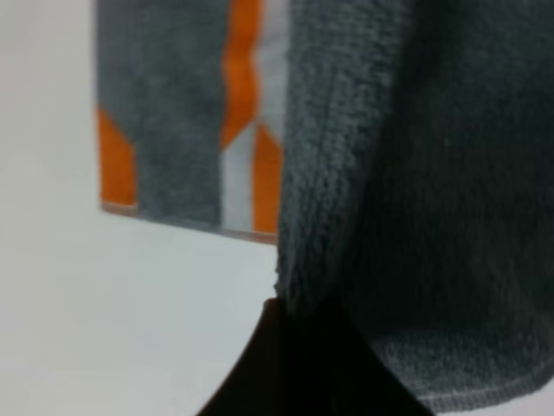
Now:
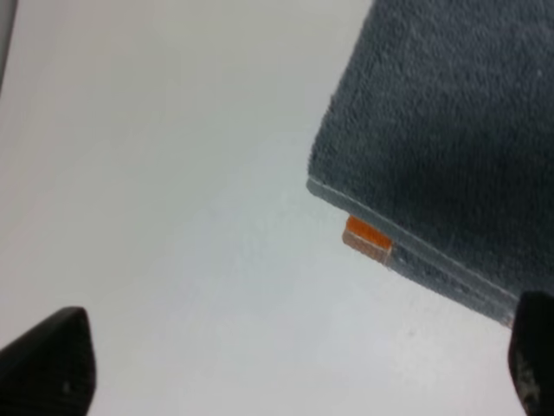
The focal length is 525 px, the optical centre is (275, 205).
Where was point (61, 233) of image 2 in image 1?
out of view
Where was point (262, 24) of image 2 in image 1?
out of view
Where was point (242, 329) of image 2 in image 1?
[19, 276]
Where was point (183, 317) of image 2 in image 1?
out of view
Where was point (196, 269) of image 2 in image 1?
out of view
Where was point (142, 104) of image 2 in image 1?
out of view
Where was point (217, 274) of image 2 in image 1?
out of view
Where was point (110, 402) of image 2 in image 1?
out of view
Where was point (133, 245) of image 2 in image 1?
out of view
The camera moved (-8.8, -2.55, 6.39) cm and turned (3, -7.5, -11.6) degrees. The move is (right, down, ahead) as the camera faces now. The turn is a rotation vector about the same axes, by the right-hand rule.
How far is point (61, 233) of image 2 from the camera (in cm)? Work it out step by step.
Same point in image 1: out of view, so can't triangulate
Depth ≈ 28.0 cm
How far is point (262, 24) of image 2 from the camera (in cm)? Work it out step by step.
Same point in image 1: out of view, so can't triangulate
Depth ≈ 20.6 cm
